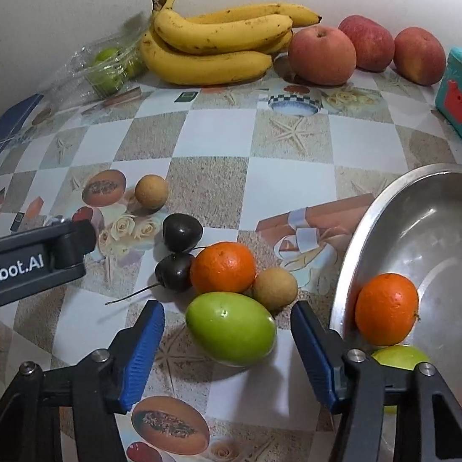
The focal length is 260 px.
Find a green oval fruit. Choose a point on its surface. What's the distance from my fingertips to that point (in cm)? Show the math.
Where the fingertips would meet: at (226, 310), depth ≈ 12.9 cm
Green oval fruit: at (232, 327), depth ≈ 10.5 cm
Forward = object depth - fingertip depth = 10.5 - 12.9 = -2.4 cm
Right of the fingertips ≈ 0.2 cm
Down from the fingertips ≈ 0.1 cm
Total distance = √(forward² + right² + down²) = √((-2.4)² + 0.2² + 0.1²) = 2.4 cm
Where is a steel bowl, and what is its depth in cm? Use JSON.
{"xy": [416, 229], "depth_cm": 14.4}
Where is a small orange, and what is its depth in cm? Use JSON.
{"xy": [386, 307], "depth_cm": 10.6}
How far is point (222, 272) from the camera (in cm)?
13.1
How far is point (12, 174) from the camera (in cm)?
27.3
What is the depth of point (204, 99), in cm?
23.9
